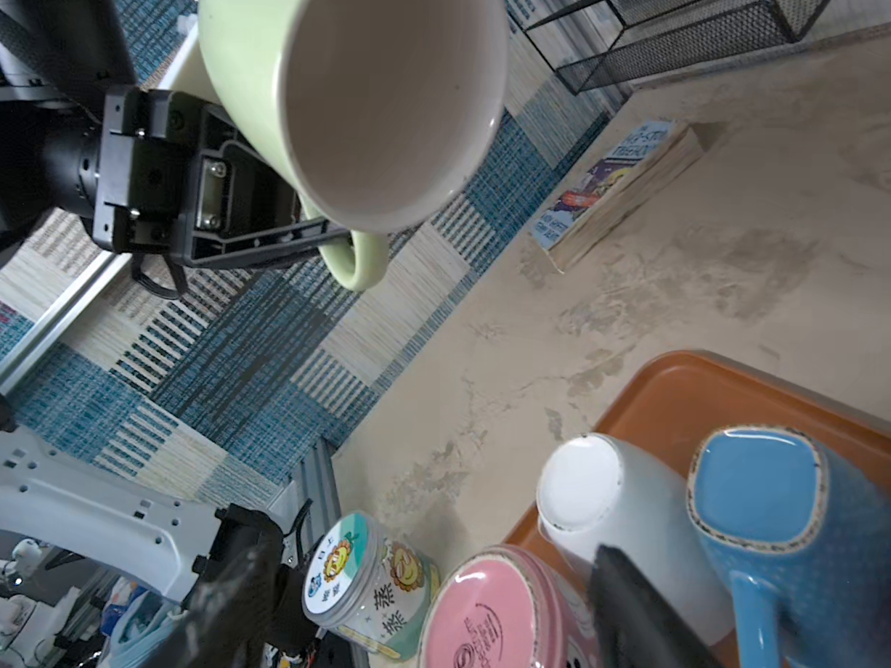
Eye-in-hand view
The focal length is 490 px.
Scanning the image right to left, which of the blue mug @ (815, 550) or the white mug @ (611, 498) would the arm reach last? the white mug
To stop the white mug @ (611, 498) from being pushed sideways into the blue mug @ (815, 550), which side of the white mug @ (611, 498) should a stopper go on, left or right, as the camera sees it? right
